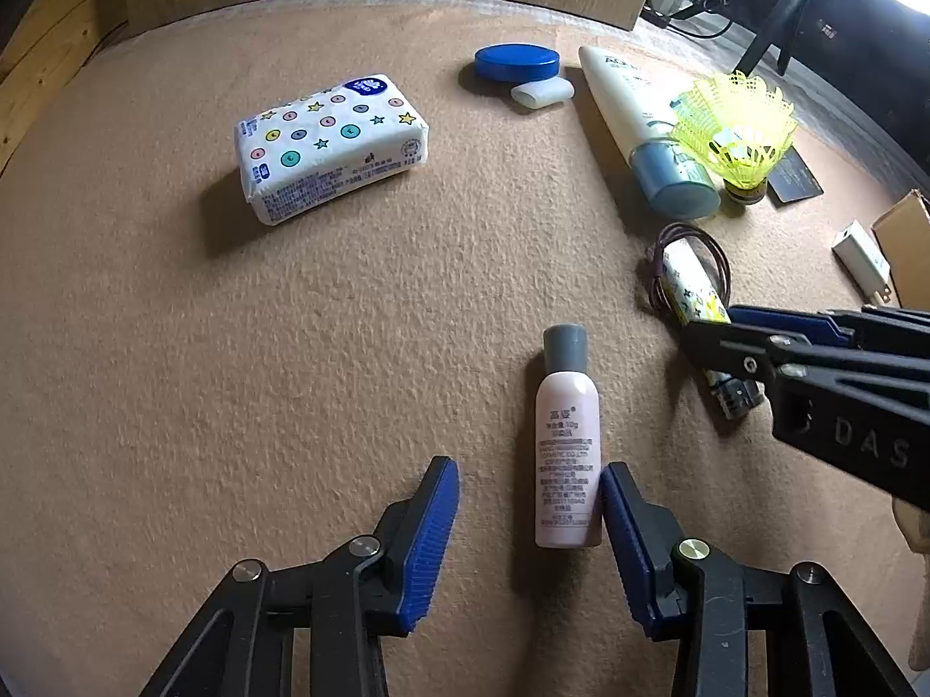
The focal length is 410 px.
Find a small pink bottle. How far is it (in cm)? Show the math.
Position in the image: (567, 447)
Opposite edges: (534, 436), (601, 436)
Size in the image = 601 - 534 = 67 px
Actual size ~ 2.0 cm
Distance from the camera = focal length * actual size / size in the image = 410 * 2.0 / 67 = 12.2 cm
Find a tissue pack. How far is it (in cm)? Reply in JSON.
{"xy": [331, 144], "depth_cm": 12.0}
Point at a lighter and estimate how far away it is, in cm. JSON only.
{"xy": [694, 290], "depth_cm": 15.4}
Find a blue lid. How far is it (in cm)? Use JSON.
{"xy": [517, 62], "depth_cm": 17.6}
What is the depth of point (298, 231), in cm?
13.5
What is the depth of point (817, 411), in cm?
7.2
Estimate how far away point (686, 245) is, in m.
0.16
